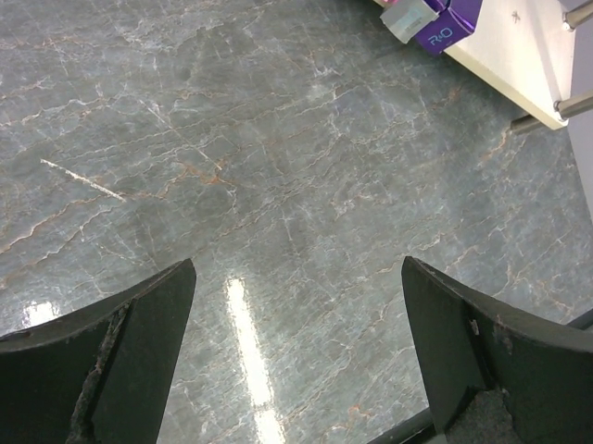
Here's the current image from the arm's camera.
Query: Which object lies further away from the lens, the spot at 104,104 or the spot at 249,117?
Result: the spot at 249,117
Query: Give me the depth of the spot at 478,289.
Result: 47.3 centimetres.
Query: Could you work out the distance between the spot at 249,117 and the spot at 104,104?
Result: About 12.9 centimetres.
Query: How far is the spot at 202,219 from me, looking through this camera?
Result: Maybe 33.0 centimetres.
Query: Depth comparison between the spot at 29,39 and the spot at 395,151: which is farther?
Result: The spot at 395,151, I'd say.
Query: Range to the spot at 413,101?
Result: 46.6 centimetres, roughly.
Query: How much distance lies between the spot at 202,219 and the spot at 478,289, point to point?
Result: About 36.3 centimetres.
